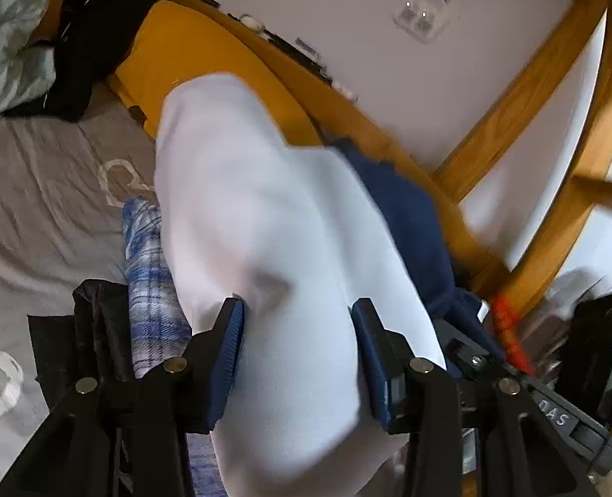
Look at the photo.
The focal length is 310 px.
The point at x=497, y=355 closer than the point at x=350, y=393? Answer yes or no.
No.
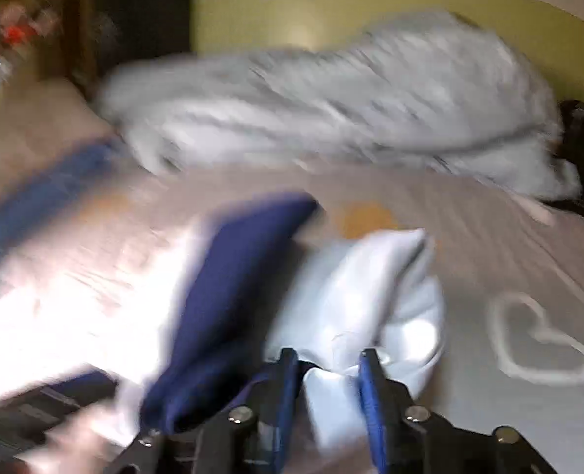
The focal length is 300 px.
The point at x=414, y=73 closer than the point at x=214, y=341? Answer yes or no.
No.
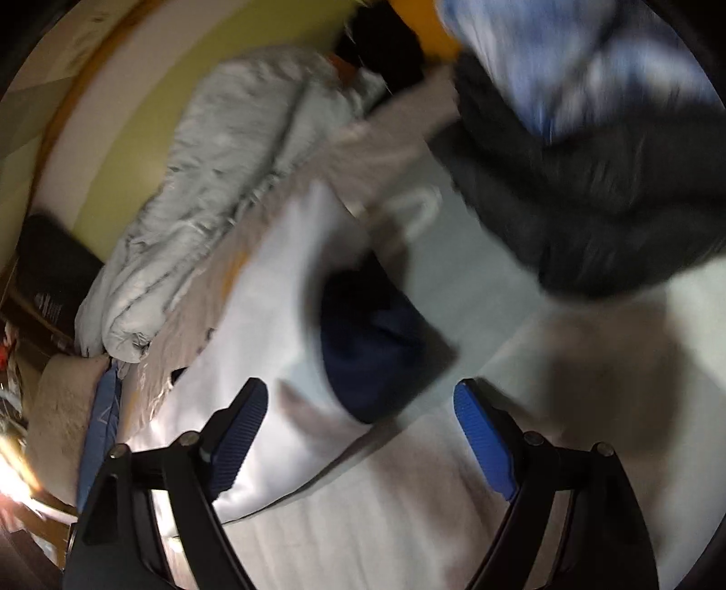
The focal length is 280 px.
The point at x=426, y=298 closer than the point at x=478, y=363? Answer yes or no.
No.
